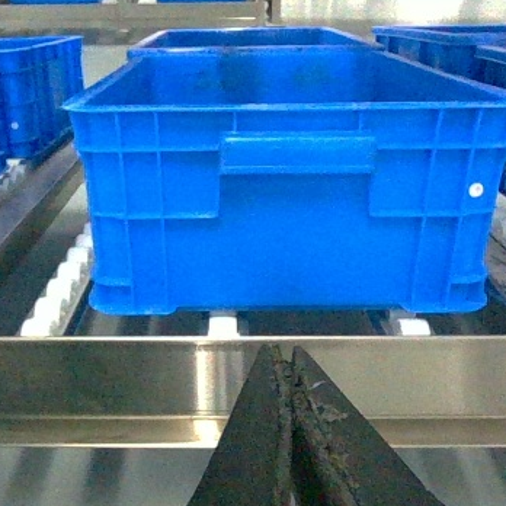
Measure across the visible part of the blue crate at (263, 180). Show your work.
Physical span ≈ 29.2 cm
Edges: (88, 181), (499, 179)
Span in pixels = sqrt((499 - 88)^2 + (181 - 179)^2) = 411 px
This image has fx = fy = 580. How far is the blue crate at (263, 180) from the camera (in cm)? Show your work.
Distance from the camera = focal length * physical span / span in pixels = 580 * 29.2 / 411 = 41.2 cm
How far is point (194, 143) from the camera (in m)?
0.394
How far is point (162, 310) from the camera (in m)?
0.457
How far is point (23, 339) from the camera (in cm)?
40.0
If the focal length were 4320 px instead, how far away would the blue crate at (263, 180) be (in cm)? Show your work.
Distance from the camera = focal length * physical span / span in pixels = 4320 * 29.2 / 411 = 306.9 cm
